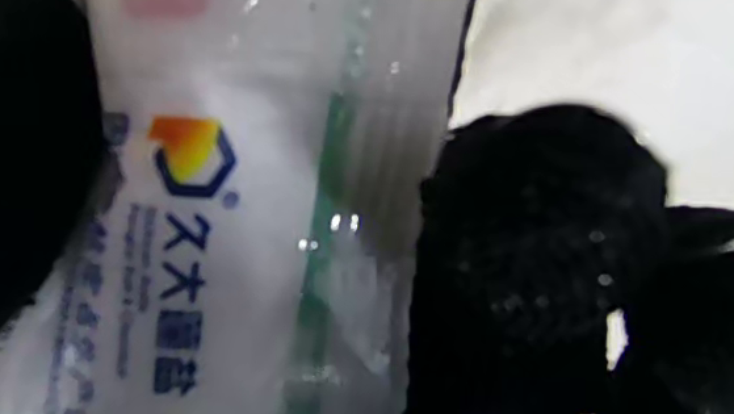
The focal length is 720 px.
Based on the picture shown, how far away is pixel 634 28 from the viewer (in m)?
0.48

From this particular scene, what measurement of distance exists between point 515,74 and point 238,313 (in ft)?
1.64

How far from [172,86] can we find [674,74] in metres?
0.46

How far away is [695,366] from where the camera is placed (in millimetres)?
71

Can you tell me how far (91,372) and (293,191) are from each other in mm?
26

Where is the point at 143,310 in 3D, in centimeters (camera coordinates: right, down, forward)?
(-2.1, 1.0, 6.6)

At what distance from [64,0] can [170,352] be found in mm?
36

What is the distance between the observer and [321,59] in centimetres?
6.9

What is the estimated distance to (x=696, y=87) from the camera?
18.27 inches

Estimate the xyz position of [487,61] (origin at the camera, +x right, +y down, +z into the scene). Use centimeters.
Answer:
(8.7, -10.9, 55.4)

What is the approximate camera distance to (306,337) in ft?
0.23

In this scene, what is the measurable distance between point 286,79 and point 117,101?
0.053ft

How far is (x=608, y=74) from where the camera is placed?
498mm

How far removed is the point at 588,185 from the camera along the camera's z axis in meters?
0.07

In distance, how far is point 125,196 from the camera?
0.212 feet

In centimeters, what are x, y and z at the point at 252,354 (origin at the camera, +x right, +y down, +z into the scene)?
(-1.1, 1.4, 6.8)

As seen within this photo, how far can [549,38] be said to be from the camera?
52.0 cm
